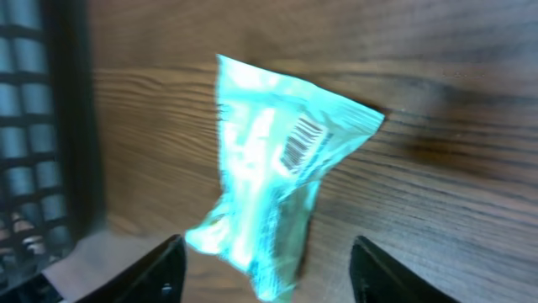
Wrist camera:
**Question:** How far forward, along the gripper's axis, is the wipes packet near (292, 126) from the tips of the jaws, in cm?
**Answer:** 4.6

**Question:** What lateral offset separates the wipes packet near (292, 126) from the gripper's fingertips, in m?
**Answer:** right 0.012

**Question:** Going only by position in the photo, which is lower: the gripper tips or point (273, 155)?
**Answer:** the gripper tips

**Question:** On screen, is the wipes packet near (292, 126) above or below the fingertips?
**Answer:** above

